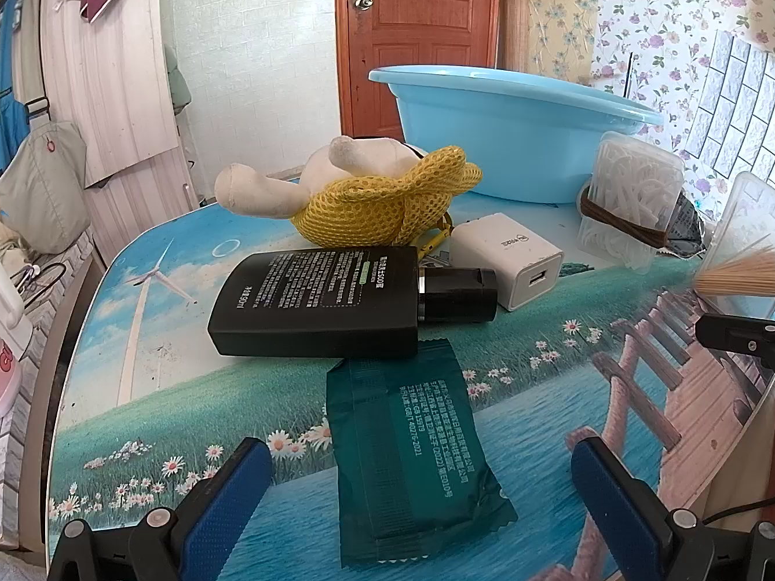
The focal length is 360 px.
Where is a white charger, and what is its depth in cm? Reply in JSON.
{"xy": [525, 263], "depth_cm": 15.0}
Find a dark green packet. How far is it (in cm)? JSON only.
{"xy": [419, 488], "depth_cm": 10.5}
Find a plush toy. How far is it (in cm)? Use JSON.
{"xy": [361, 193], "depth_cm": 12.5}
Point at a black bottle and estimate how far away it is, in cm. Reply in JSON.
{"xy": [358, 303], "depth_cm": 13.2}
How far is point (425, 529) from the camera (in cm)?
9.6
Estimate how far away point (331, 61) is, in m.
1.19
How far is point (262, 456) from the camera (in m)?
0.10
